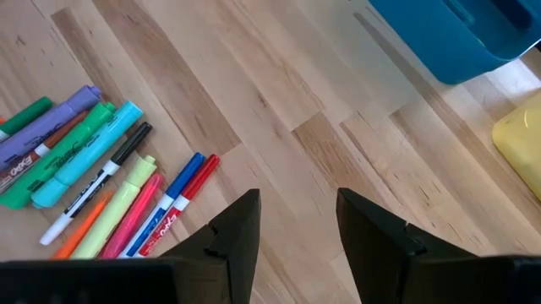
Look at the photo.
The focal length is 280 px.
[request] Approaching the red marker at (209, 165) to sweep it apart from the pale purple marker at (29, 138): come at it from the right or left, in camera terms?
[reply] Left
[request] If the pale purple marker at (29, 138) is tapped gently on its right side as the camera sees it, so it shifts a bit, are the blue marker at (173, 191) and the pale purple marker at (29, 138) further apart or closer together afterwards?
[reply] Further apart
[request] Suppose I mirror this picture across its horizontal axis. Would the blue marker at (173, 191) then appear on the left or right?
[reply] Left
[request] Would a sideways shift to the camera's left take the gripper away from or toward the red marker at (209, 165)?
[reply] Toward
